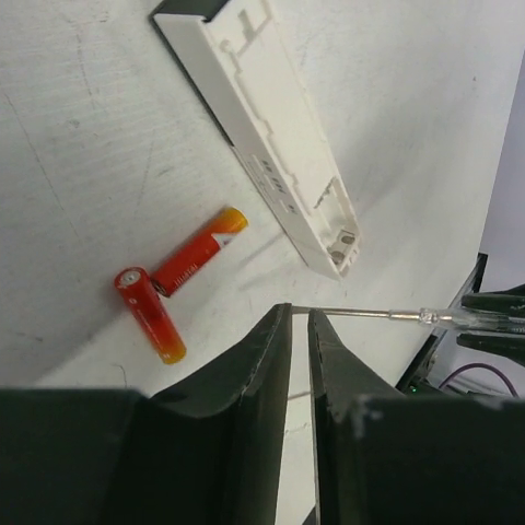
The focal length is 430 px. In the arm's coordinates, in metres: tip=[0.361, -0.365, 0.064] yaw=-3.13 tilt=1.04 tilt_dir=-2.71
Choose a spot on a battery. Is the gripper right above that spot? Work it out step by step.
Battery: pixel (224, 226)
Spot straight below the gripper: (200, 276)
Offset right in the picture ≈ 0.010 m
Offset up in the picture ≈ 0.020 m
Picture right, in the arm's axes = (cos(yaw), sin(yaw)) = (cos(-3.13), sin(-3.13)) = (-1.000, -0.012)
Picture up, in the arm's axes = (-sin(yaw), cos(yaw)) = (0.012, -1.000)
Move = offset right × picture right + offset up × picture up = 0.010 × (-1.000, -0.012) + 0.020 × (0.012, -1.000) = (-0.010, -0.020) m
Goal = tip + move = (0.361, -0.365) + (-0.010, -0.020) = (0.351, -0.385) m
Distance to move = √((-0.010)² + (-0.020)²) = 0.022 m
Lined up (within 0.02 m)? 0.022 ≥ 0.02, so no
